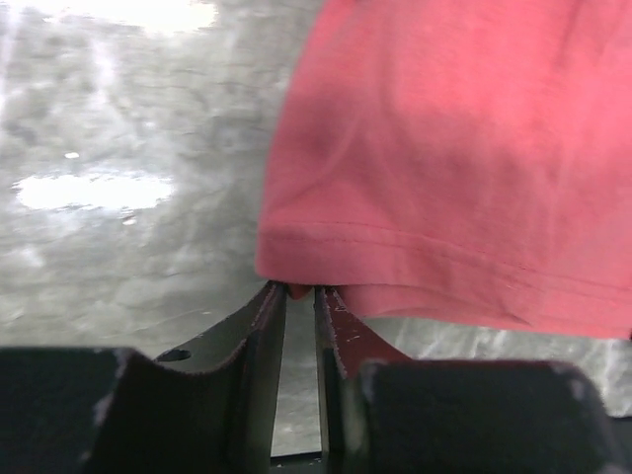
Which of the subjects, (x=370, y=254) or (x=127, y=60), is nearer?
(x=127, y=60)

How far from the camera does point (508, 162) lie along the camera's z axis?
0.482 ft

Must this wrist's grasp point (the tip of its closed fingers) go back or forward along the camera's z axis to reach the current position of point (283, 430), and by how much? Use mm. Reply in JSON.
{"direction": "forward", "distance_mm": 30}

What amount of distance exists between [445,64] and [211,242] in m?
0.103

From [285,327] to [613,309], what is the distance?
0.524 ft

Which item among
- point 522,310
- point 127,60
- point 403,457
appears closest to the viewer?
point 403,457

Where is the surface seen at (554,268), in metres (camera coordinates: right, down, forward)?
(0.106, 0.013, 0.169)

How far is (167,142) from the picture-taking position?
12.6 cm

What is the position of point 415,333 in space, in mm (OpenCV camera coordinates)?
(46, 43, 176)

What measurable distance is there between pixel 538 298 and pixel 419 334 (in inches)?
2.18

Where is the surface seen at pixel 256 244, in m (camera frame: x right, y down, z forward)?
(-0.022, 0.002, 0.145)

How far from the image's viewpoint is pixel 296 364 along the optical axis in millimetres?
168

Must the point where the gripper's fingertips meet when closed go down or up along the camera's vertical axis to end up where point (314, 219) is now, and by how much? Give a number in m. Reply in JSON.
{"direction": "up", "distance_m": 0.025}

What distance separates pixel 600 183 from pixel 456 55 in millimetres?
87

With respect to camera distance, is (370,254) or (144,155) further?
(370,254)

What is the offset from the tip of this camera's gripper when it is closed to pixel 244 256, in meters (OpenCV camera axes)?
(-0.020, -0.011, -0.004)

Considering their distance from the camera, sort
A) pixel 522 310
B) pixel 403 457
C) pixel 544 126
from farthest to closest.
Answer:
pixel 522 310 > pixel 544 126 > pixel 403 457

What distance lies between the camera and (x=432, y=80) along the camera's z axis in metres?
0.132

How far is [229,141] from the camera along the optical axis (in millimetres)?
130

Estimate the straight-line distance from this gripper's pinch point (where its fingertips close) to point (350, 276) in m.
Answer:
0.020

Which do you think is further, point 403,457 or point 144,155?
point 144,155

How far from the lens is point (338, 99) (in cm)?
12.9

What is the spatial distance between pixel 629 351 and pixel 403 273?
16.1 centimetres

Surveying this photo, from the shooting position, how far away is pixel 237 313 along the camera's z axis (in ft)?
0.339

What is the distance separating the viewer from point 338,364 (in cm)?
6.8

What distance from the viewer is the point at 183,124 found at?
0.125m

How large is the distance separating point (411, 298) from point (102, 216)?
120 mm
